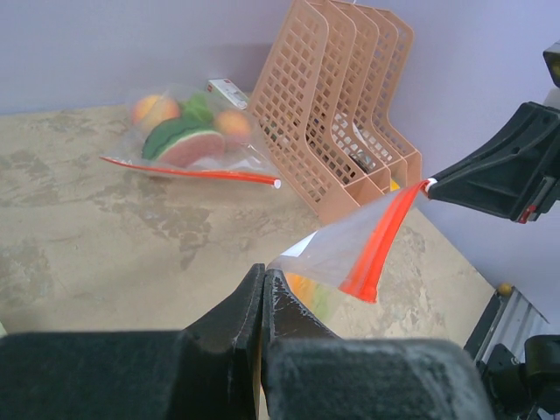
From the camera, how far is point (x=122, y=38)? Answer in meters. About 0.535m.
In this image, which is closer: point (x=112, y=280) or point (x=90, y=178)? Point (x=112, y=280).
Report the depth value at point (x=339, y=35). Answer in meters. About 0.588m.
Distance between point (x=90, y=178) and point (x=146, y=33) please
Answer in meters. About 0.261m.
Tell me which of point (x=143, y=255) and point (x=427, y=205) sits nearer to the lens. Point (x=143, y=255).
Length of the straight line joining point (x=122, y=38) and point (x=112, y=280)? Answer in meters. About 0.383m.
